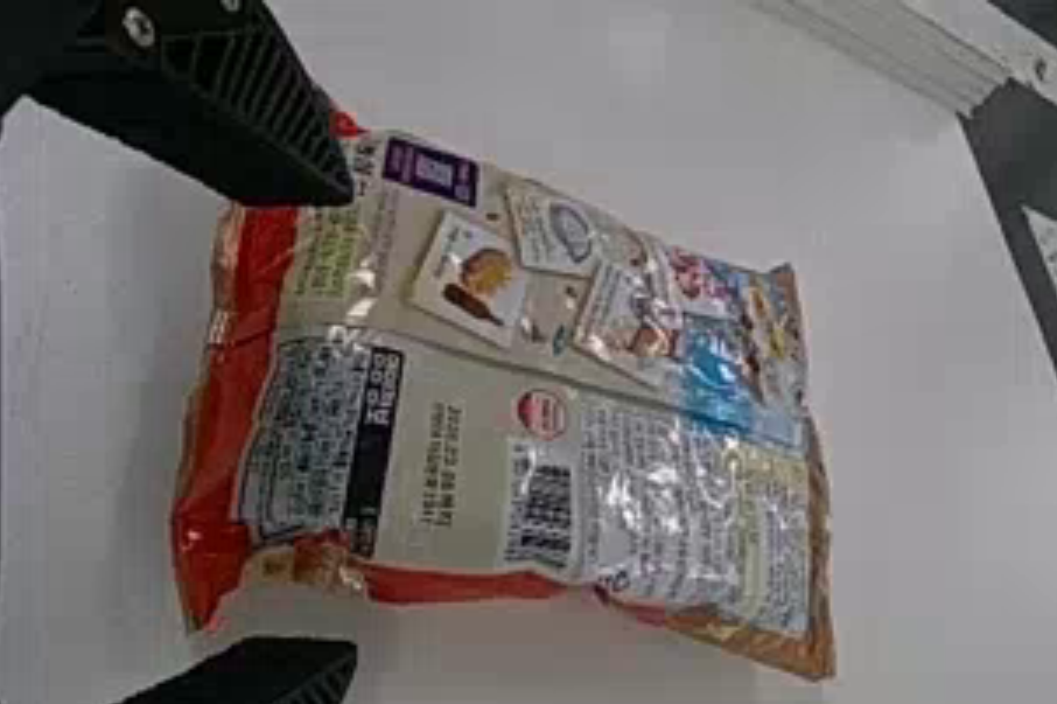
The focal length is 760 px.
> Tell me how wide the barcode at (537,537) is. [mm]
About 16 mm.
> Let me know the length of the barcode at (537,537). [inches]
About 1 in.
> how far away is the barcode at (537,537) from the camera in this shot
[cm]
About 20 cm.
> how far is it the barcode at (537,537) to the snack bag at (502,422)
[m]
About 0.03 m.
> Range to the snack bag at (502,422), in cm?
About 21 cm.
